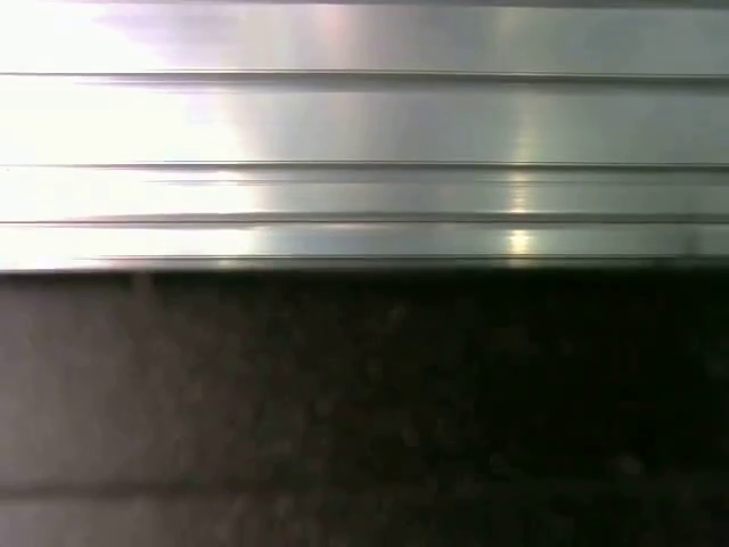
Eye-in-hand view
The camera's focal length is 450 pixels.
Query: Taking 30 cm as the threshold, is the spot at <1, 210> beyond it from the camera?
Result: no
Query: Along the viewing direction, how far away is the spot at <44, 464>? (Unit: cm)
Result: 16.4 cm
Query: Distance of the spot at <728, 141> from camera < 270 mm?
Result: yes
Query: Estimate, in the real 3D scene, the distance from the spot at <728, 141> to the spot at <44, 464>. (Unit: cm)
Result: 28.8 cm
